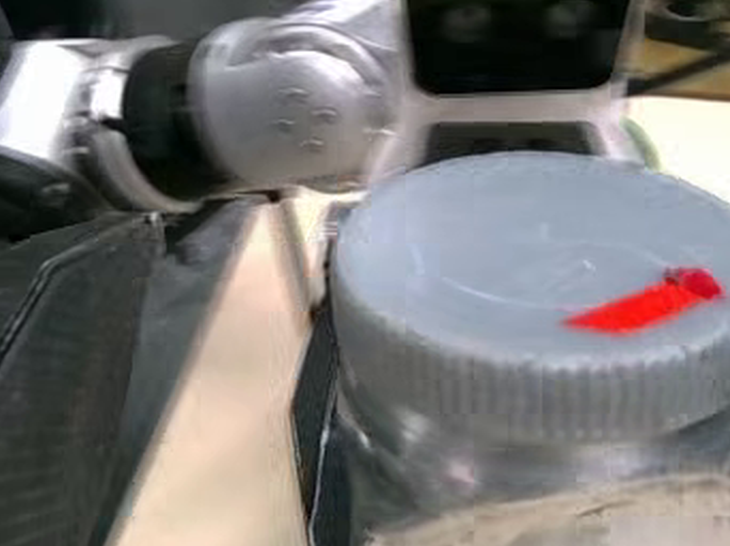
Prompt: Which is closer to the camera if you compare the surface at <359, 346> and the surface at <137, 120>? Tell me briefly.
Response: The surface at <359, 346>, I think.

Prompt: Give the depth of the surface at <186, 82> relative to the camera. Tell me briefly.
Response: Estimated at 0.258 m.

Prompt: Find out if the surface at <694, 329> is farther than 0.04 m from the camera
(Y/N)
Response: Y

